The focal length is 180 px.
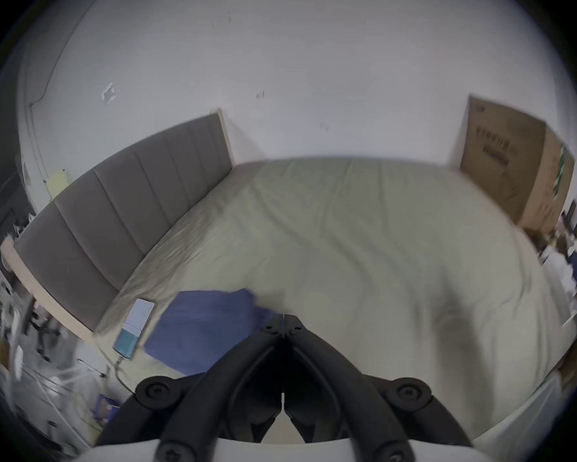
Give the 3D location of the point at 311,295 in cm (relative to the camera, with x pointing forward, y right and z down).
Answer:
(34.9, 4.6, 12.7)

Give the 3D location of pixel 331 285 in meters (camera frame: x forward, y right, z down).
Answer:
(0.359, 0.089, 0.111)

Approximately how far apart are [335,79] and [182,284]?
1116 millimetres

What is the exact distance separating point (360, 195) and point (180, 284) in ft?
2.086

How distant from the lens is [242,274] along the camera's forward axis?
1.352 ft

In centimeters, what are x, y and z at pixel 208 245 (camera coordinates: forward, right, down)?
(51.5, -23.8, 4.1)

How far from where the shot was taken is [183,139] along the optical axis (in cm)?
66.4

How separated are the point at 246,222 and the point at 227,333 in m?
0.357

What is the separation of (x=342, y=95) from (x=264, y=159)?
611mm

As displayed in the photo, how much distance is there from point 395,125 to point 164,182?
117.1 cm

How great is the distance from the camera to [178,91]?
84.0cm

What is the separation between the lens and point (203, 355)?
0.252 m

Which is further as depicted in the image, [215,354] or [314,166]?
[314,166]

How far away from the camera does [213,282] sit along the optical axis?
1.324 feet

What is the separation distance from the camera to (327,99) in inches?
32.09

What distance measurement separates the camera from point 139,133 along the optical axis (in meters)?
1.050

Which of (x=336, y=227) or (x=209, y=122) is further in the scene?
(x=209, y=122)

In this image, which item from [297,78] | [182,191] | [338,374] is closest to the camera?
[338,374]

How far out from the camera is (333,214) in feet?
1.801

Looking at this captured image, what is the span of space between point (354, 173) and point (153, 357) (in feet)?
3.054

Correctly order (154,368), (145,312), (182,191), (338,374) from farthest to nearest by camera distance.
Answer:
(182,191) > (145,312) > (154,368) > (338,374)

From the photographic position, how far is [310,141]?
38.91 inches
